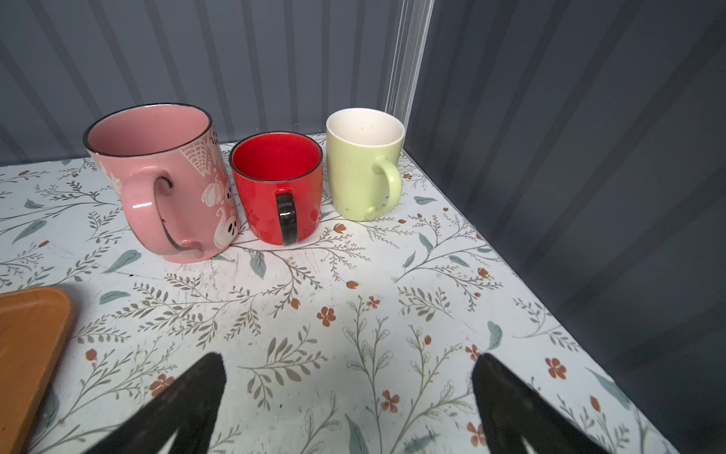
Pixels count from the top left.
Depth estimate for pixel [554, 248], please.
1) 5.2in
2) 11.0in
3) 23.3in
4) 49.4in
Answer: 2) 11.0in
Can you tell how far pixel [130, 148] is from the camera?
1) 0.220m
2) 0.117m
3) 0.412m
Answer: 1) 0.220m
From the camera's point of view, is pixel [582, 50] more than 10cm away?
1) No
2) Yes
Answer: 2) Yes
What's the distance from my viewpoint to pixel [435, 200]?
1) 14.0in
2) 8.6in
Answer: 1) 14.0in
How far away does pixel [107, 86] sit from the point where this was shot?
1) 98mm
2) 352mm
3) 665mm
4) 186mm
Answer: 2) 352mm
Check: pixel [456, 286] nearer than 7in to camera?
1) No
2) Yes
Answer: 1) No
